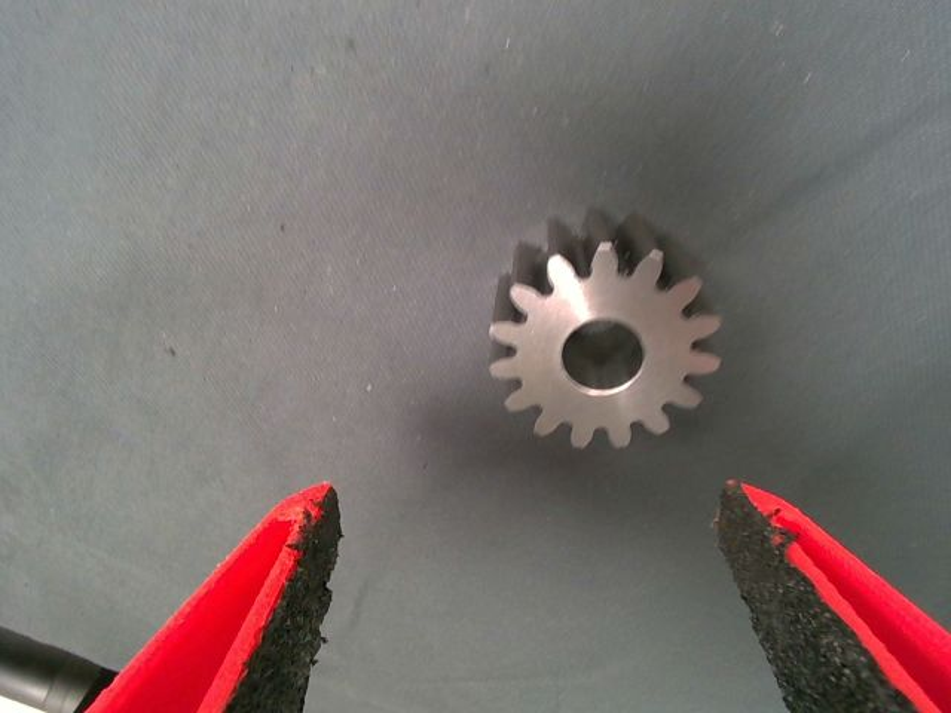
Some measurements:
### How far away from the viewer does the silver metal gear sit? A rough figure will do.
roughly 0.10 m

